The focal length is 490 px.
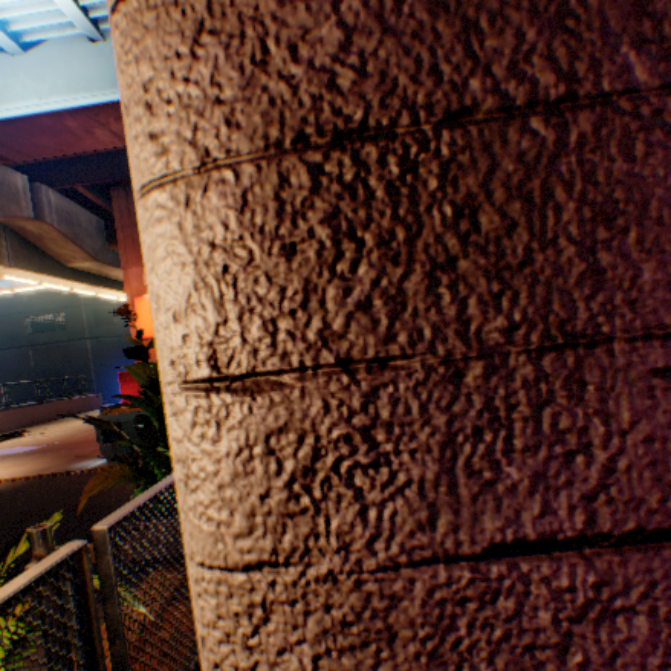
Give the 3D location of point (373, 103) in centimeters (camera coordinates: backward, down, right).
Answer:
(-91, -41, 7)

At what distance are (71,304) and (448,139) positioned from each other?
4949cm

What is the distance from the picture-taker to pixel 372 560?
894 millimetres

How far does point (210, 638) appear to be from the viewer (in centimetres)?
101

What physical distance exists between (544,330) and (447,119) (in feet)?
1.36

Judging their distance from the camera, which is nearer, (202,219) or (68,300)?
(202,219)

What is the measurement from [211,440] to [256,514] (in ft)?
0.56

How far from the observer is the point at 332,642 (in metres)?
0.90

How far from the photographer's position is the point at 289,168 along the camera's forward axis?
3.03 feet

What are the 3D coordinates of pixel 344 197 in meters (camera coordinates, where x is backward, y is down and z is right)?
(-0.91, -0.24, 0.02)

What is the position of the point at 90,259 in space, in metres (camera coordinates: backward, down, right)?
(-21.00, -3.12, -10.30)

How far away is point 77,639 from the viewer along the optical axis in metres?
1.72

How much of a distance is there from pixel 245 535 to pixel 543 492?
58 centimetres

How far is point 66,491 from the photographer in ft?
27.1

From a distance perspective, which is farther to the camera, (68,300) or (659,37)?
(68,300)

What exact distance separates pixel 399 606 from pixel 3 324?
53.0 metres

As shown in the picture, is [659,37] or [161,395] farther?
[161,395]

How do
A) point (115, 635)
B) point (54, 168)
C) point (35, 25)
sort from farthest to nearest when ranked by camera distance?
1. point (54, 168)
2. point (35, 25)
3. point (115, 635)

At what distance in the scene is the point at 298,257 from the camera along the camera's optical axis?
3.02 ft

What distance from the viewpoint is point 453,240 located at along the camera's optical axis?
2.95 ft

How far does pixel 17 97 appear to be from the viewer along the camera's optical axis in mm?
11004

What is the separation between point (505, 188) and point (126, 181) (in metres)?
20.7

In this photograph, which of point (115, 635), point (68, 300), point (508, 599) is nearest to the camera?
point (508, 599)
